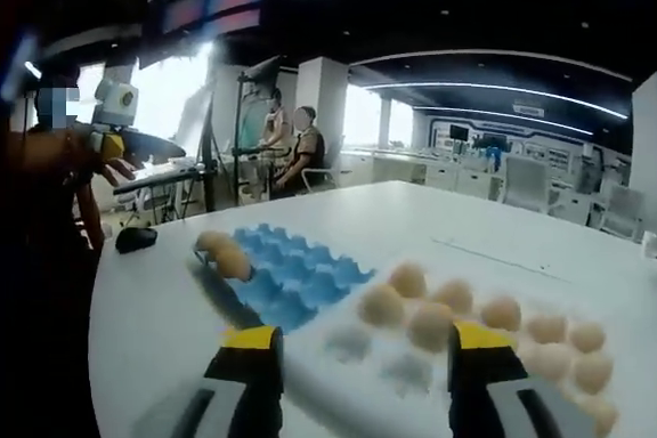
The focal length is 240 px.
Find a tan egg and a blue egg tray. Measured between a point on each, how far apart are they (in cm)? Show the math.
Tan egg: pixel (382, 305), depth ≈ 19.6 cm
Blue egg tray: pixel (297, 281), depth ≈ 23.4 cm
Offset across the image ≈ 8.5 cm
Depth offset = 23.4 - 19.6 = 3.8 cm
Distance = √(offset across the image² + depth offset²) = √(8.5² + 3.8²) = 9.3 cm
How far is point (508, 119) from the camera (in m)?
5.533
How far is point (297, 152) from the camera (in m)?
2.093
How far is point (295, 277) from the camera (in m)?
0.262
